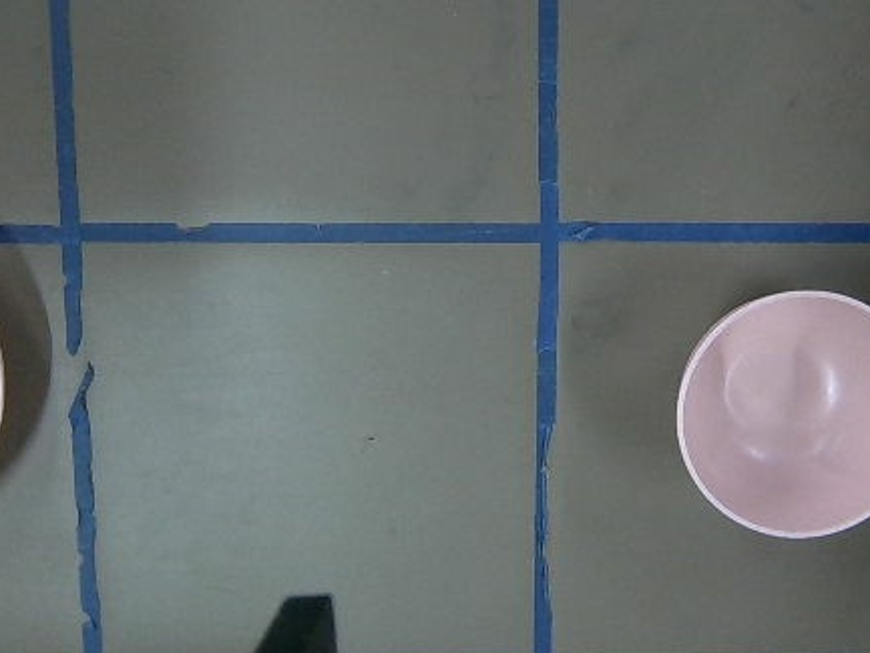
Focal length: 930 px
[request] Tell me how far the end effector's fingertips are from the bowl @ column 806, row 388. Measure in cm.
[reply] 35.5
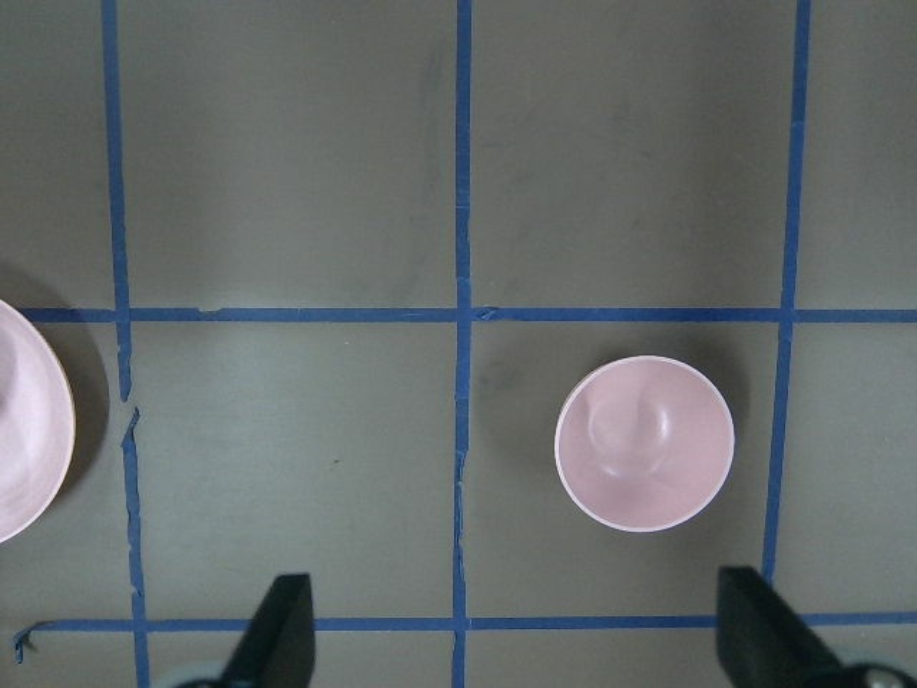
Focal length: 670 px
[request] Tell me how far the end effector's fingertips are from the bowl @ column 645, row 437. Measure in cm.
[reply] 35.7
